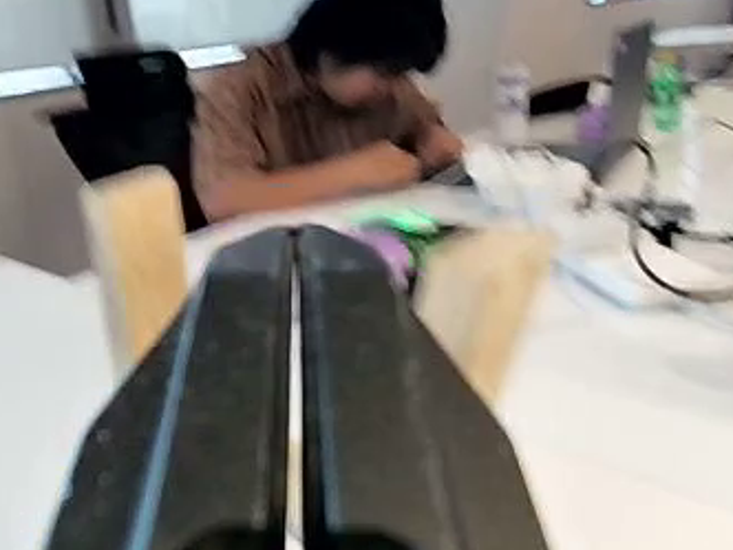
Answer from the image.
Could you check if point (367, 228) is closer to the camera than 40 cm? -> no
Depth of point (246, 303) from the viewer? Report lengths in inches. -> I'd estimate 2.8 in.
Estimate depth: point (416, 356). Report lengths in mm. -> Close to 68 mm.
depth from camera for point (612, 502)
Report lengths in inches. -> Close to 16.7 in.
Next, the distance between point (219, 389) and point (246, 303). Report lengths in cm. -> Best guess: 1.2 cm.
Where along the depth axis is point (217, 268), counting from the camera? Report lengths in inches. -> Somewhere near 3.1 in.
